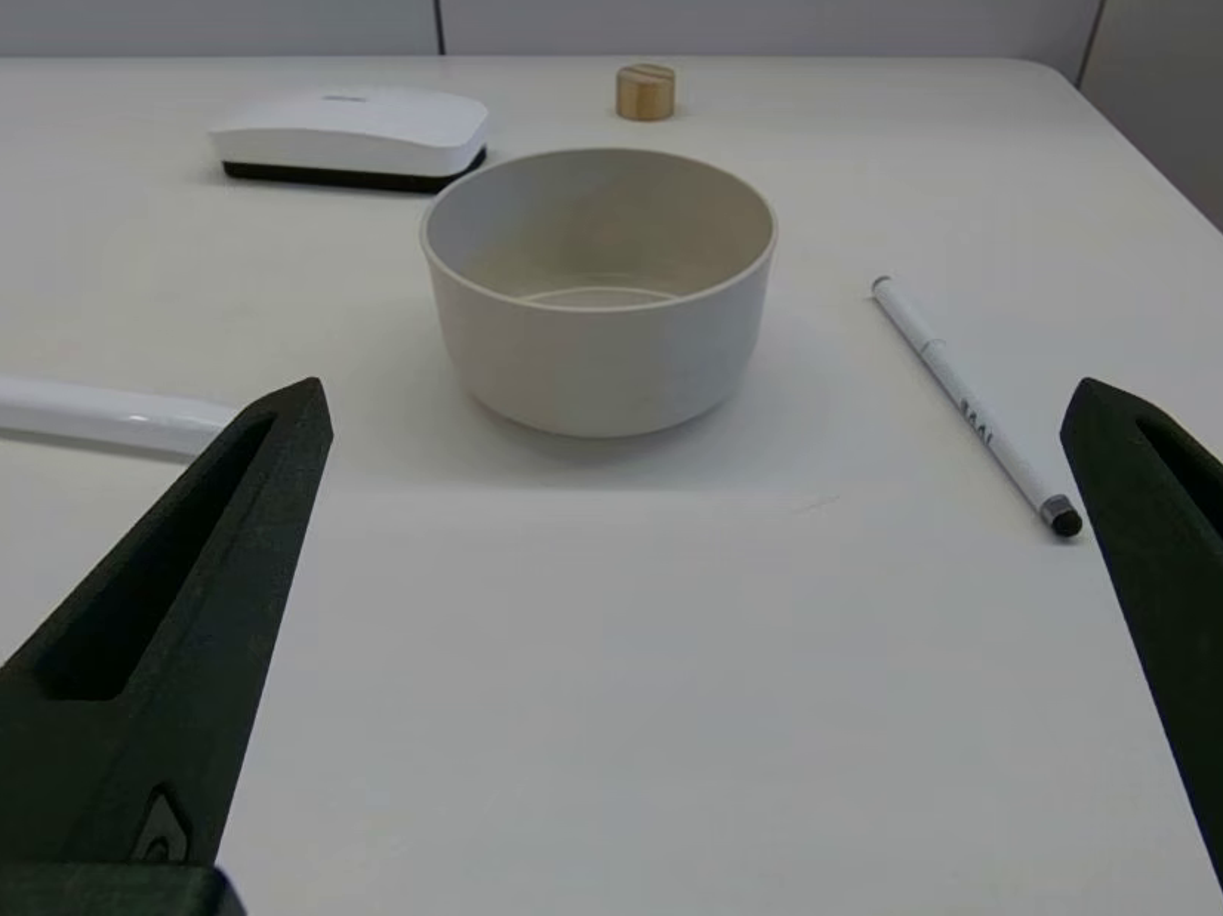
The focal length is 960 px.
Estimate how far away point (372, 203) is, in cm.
41.9
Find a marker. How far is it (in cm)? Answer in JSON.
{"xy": [1053, 506], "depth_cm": 25.0}
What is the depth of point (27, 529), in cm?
25.4
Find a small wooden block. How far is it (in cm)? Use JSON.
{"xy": [644, 80], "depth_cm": 49.0}
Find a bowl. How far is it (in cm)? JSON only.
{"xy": [598, 247], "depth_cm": 34.2}
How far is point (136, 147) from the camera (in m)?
0.478
